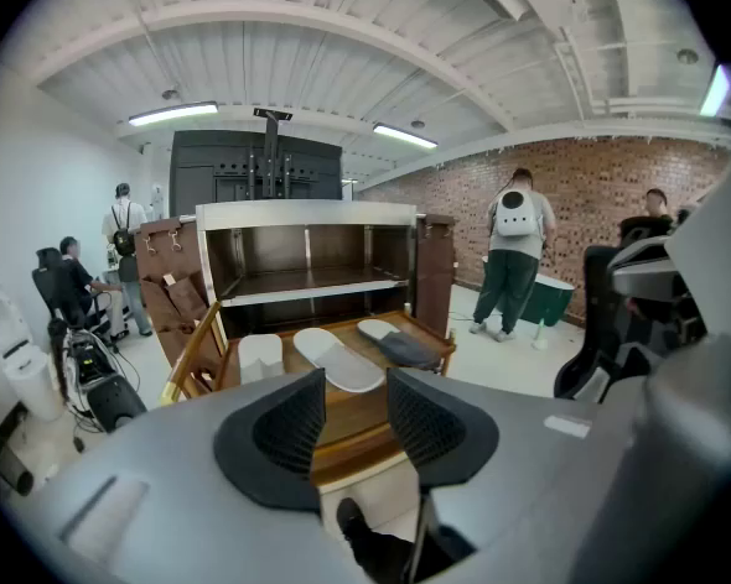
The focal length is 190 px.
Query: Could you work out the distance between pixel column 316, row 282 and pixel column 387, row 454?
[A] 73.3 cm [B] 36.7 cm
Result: [A] 73.3 cm
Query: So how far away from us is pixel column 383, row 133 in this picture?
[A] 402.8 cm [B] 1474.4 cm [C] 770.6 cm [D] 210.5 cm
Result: [D] 210.5 cm
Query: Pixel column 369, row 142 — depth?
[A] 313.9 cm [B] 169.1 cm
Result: [A] 313.9 cm
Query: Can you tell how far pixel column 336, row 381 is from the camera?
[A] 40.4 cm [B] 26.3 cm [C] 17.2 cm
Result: [A] 40.4 cm
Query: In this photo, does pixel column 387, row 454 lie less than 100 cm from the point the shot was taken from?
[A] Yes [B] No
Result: [A] Yes
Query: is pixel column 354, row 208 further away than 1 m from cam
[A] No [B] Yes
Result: [A] No
